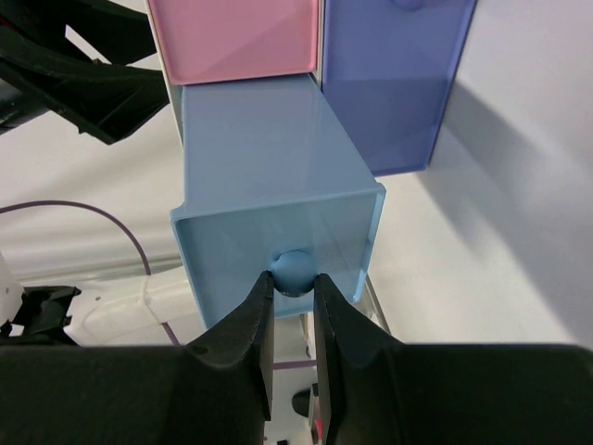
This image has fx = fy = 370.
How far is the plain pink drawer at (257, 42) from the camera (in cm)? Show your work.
Actual size ≈ 7.8 cm
Edges: (158, 42), (317, 42)
Apparent size = 317 - 158 = 159 px
Distance from the camera = focal length × actual size / apparent size = 370 × 7.8 / 159 = 18.2 cm
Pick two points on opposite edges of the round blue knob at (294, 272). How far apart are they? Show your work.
Actual size ≈ 1.9 cm
Edges: (286, 252), (303, 295)
Apparent size = √((303 - 286)² + (295 - 252)²) = 46 px
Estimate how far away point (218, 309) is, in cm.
15.5
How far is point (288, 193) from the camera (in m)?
0.127
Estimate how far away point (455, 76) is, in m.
0.208
